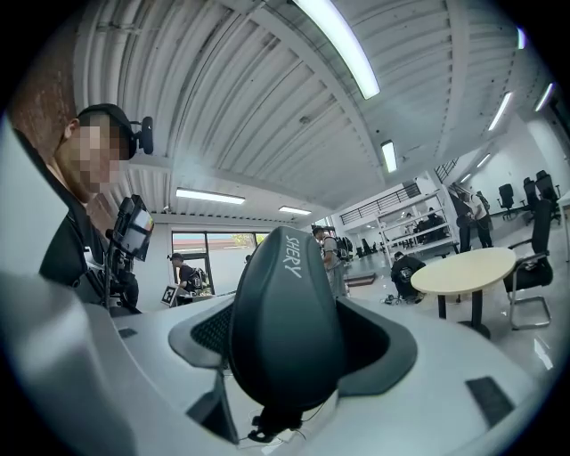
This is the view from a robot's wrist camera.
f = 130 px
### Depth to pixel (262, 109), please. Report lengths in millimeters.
1211mm

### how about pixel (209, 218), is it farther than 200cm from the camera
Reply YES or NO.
YES

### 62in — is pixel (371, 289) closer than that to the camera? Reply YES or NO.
NO

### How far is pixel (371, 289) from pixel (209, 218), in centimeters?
466.3cm

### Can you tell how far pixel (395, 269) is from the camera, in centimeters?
191.9cm

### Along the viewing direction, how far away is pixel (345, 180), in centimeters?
317.7cm

